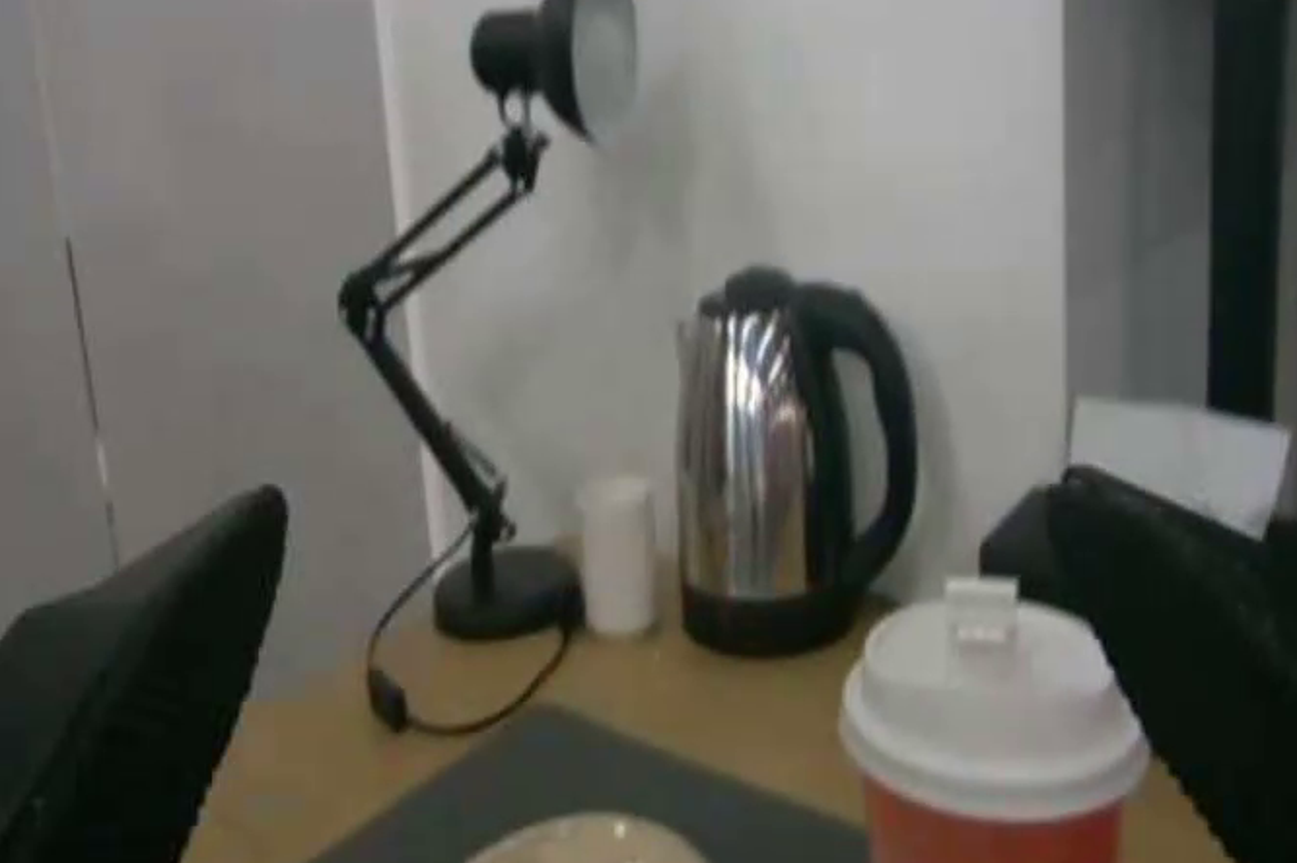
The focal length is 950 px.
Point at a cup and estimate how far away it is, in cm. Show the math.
Location: (990, 733)
Edges: (869, 834), (1119, 823)
Size in pixels = √((1119 − 869)² + (834 − 823)²) = 250 px
Actual size ≈ 7.0 cm
Distance from the camera = focal length × actual size / size in pixels = 950 × 7.0 / 250 = 26.6 cm
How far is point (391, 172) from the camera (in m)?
1.253
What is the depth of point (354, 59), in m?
1.206
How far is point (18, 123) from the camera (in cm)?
105.3
